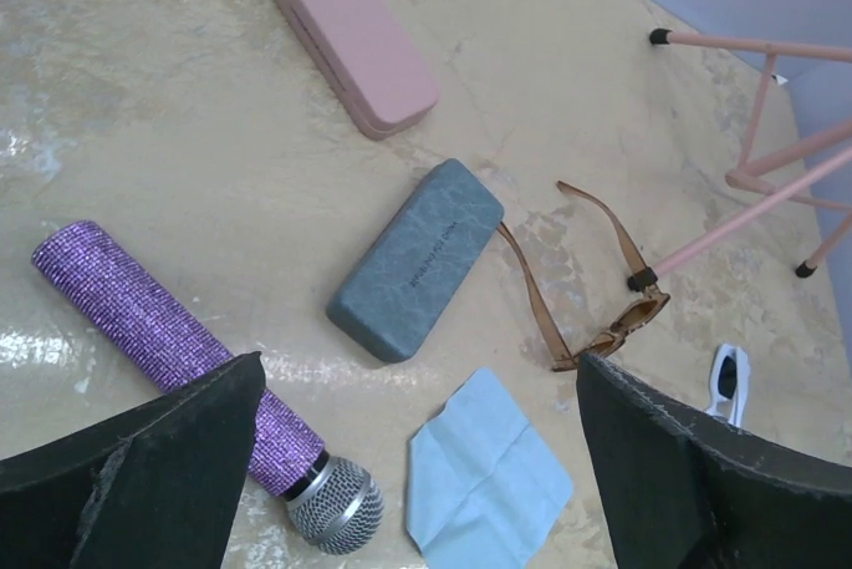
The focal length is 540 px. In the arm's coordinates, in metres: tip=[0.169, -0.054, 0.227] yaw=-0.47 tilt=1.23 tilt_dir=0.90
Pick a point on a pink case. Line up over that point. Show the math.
Pink case: pixel (353, 39)
Going straight down, the gripper lands at: (249, 414)
Error right in the picture ≈ 0.035 m
Error up in the picture ≈ 0.279 m
Picture right, in the arm's axes = (cos(yaw), sin(yaw)) = (cos(-0.47), sin(-0.47)) = (0.892, -0.453)
Picture up, in the arm's axes = (-sin(yaw), cos(yaw)) = (0.453, 0.892)
Move = error right · picture right + error up · picture up = 0.035 · (0.892, -0.453) + 0.279 · (0.453, 0.892) = (0.158, 0.233) m
Target = tip + move = (0.169, -0.054) + (0.158, 0.233) = (0.327, 0.179) m
Length of the move = √(0.158² + 0.233²) = 0.282 m
Lined up already (within 0.02 m)? 0.282 ≥ 0.02, so no
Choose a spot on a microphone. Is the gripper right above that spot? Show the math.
Microphone: pixel (328, 491)
Going straight down, the gripper lands at: (249, 414)
Error right in the picture ≈ 0.039 m
Error up in the picture ≈ -0.042 m
Picture right, in the arm's axes = (cos(yaw), sin(yaw)) = (cos(-0.47), sin(-0.47)) = (0.892, -0.453)
Picture up, in the arm's axes = (-sin(yaw), cos(yaw)) = (0.453, 0.892)
Move = error right · picture right + error up · picture up = 0.039 · (0.892, -0.453) + (-0.042) · (0.453, 0.892) = (0.016, -0.055) m
Target = tip + move = (0.169, -0.054) + (0.016, -0.055) = (0.185, -0.109) m
Length of the move = √(0.016² + (-0.055)²) = 0.057 m
Lined up (within 0.02 m)? 0.057 ≥ 0.02, so no
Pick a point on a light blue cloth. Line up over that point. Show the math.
Light blue cloth: pixel (489, 482)
Going straight down, the gripper lands at: (249, 414)
Error right in the picture ≈ 0.181 m
Error up in the picture ≈ -0.040 m
Picture right, in the arm's axes = (cos(yaw), sin(yaw)) = (cos(-0.47), sin(-0.47)) = (0.892, -0.453)
Picture up, in the arm's axes = (-sin(yaw), cos(yaw)) = (0.453, 0.892)
Move = error right · picture right + error up · picture up = 0.181 · (0.892, -0.453) + (-0.040) · (0.453, 0.892) = (0.143, -0.118) m
Target = tip + move = (0.169, -0.054) + (0.143, -0.118) = (0.312, -0.172) m
Length of the move = √(0.143² + (-0.118)²) = 0.185 m
Lined up already (within 0.02 m)? 0.185 ≥ 0.02, so no
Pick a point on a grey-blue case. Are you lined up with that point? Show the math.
Grey-blue case: pixel (394, 294)
Going straight down, the gripper lands at: (249, 414)
Error right in the picture ≈ 0.080 m
Error up in the picture ≈ 0.082 m
Picture right, in the arm's axes = (cos(yaw), sin(yaw)) = (cos(-0.47), sin(-0.47)) = (0.892, -0.453)
Picture up, in the arm's axes = (-sin(yaw), cos(yaw)) = (0.453, 0.892)
Move = error right · picture right + error up · picture up = 0.080 · (0.892, -0.453) + 0.082 · (0.453, 0.892) = (0.109, 0.037) m
Target = tip + move = (0.169, -0.054) + (0.109, 0.037) = (0.278, -0.017) m
Length of the move = √(0.109² + 0.037²) = 0.115 m
Lined up (within 0.02 m)? 0.115 ≥ 0.02, so no
